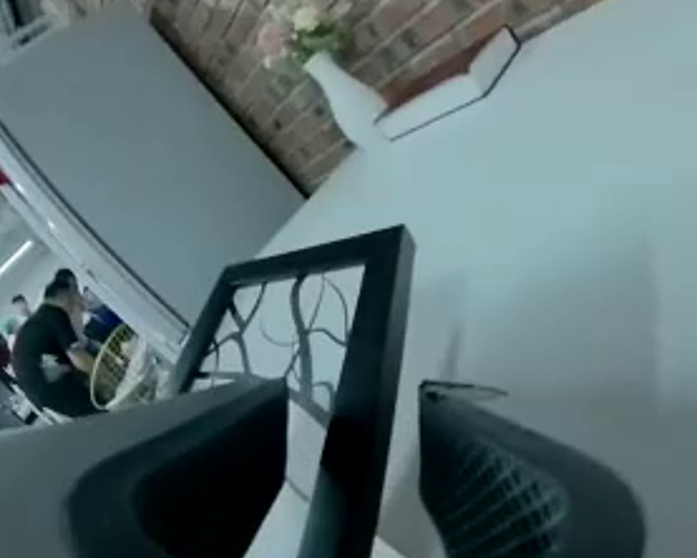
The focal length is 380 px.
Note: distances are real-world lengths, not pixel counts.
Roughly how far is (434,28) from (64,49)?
94.3 centimetres

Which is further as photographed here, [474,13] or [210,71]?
[210,71]

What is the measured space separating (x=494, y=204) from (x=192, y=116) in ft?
3.107

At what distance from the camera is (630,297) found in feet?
0.440

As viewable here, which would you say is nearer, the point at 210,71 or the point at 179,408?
the point at 179,408

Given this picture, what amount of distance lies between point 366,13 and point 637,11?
0.474 m

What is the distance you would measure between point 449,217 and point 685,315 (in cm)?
20.0

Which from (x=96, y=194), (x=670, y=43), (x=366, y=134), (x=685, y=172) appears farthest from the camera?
(x=96, y=194)

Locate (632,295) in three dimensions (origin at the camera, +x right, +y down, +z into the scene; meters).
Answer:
(0.114, 0.011, 0.134)

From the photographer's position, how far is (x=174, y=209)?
35.87 inches

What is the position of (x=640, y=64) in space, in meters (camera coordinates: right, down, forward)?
(0.239, -0.161, 0.226)

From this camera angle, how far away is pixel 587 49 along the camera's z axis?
0.312 m

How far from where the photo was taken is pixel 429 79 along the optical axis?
0.546 m

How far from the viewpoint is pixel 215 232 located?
3.177 feet

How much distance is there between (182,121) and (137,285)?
45.1 centimetres

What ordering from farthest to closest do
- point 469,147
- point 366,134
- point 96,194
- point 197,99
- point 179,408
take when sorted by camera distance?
point 197,99
point 96,194
point 366,134
point 469,147
point 179,408

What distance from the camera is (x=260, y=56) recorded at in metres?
0.828

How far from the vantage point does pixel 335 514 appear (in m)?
0.105

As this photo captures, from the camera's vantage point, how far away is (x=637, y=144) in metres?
0.181

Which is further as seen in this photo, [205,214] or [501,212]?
[205,214]

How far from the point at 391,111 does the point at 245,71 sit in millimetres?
573

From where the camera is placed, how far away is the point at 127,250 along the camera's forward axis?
84.5cm

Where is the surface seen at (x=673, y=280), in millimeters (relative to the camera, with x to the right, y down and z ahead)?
(124, 6, 122)
